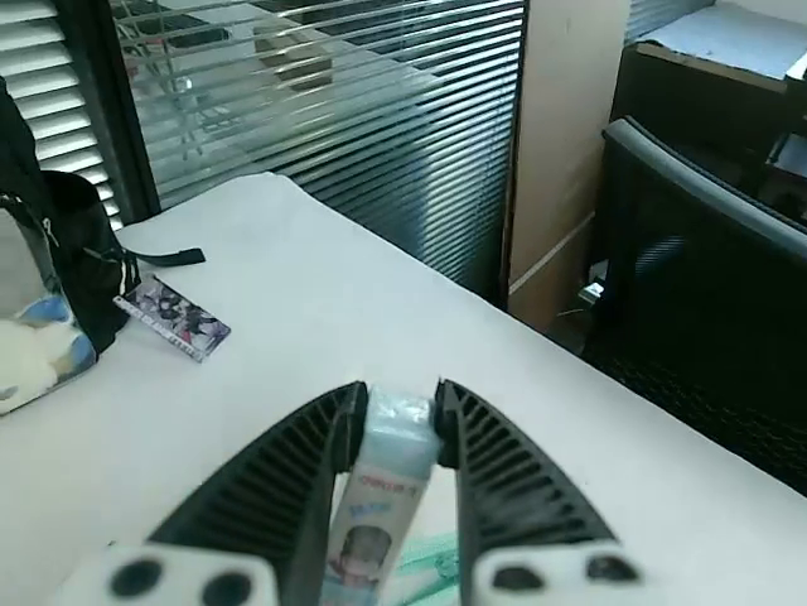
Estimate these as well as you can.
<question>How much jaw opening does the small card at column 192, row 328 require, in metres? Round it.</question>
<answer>Probably around 0.05 metres.</answer>
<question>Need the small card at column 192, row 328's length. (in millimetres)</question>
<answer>96 millimetres.</answer>
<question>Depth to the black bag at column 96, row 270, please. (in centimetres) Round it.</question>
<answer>50 centimetres.</answer>
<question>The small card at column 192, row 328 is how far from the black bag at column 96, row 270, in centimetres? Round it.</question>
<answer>The distance is about 10 centimetres.</answer>
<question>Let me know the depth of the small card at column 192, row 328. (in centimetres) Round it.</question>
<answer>Around 56 centimetres.</answer>
